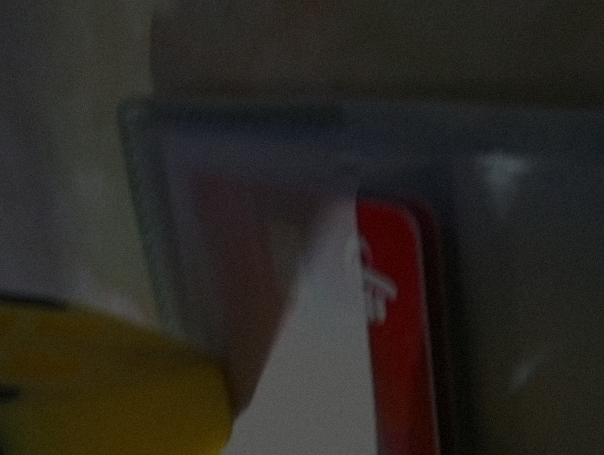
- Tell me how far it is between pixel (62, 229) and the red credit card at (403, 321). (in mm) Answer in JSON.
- {"answer_mm": 133}
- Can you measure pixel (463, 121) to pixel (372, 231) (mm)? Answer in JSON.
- {"answer_mm": 17}
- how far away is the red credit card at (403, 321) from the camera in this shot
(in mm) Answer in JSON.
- {"answer_mm": 92}
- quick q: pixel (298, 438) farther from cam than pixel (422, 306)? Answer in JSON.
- {"answer": true}
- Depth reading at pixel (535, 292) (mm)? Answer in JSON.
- {"answer_mm": 84}
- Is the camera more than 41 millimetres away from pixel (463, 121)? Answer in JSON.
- {"answer": true}
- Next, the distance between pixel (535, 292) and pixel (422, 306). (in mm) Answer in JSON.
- {"answer_mm": 14}
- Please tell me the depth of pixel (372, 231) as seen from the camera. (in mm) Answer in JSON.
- {"answer_mm": 92}
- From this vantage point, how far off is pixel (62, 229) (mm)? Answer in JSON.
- {"answer_mm": 202}
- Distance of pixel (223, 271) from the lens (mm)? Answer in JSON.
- {"answer_mm": 136}
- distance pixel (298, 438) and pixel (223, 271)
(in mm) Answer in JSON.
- {"answer_mm": 32}
